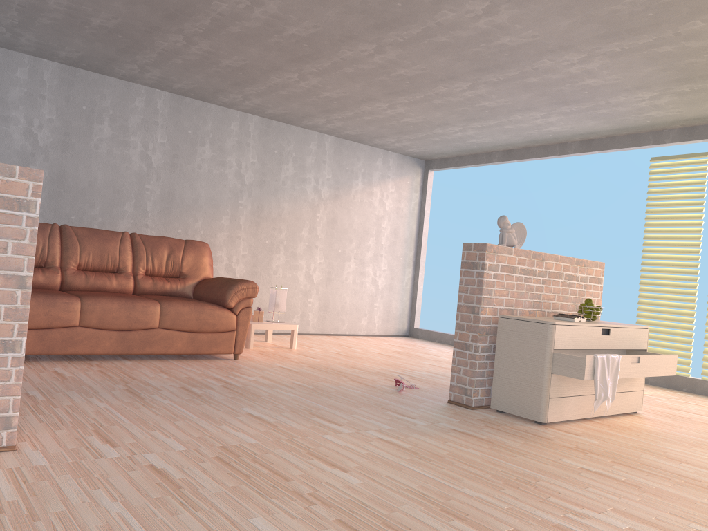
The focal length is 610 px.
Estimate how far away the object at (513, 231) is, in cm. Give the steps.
Endpoints: (505, 215), (505, 246)
Physical size: about 20.9 cm
Apparent size = 246 - 215 = 31 px
Distance = focal length * physical size / apparent size = 610 * 20.9 / 31 = 411.3 cm
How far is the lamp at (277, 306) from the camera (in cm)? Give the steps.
Endpoints: (280, 286), (276, 321)
Physical size: about 34.8 cm
Apparent size = sqrt((280 - 276)^2 + (321 - 286)^2) = 35 px
Distance = focal length * physical size / apparent size = 610 * 34.8 / 35 = 606.5 cm
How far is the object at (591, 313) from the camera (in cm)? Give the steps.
Endpoints: (577, 310), (601, 313)
Physical size: about 16.7 cm
Apparent size = sqrt((601 - 577)^2 + (313 - 310)^2) = 24 px
Distance = focal length * physical size / apparent size = 610 * 16.7 / 24 = 424.5 cm
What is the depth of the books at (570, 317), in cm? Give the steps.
Endpoints: (553, 315), (586, 319)
Physical size: about 21.6 cm
Apparent size = sqrt((586 - 553)^2 + (319 - 315)^2) = 33 px
Distance = focal length * physical size / apparent size = 610 * 21.6 / 33 = 399.3 cm
